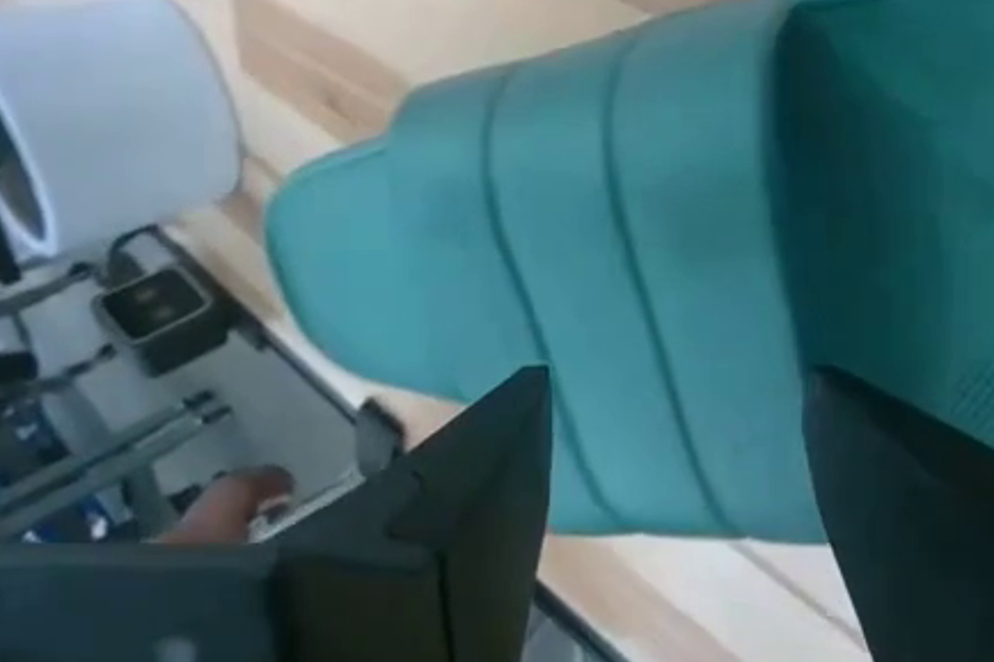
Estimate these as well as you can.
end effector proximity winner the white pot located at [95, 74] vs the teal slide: the teal slide
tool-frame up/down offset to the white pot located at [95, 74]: 25 mm up
